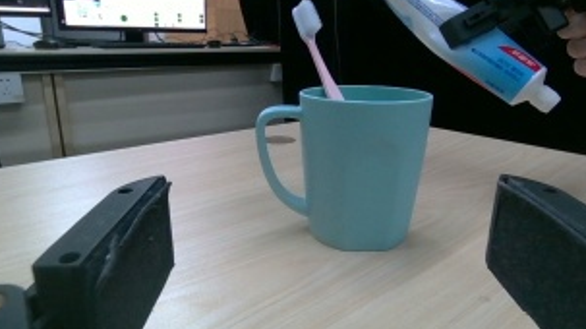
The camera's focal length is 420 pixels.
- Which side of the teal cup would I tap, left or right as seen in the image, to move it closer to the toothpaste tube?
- Left.
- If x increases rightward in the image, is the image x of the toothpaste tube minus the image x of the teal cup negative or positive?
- Positive.
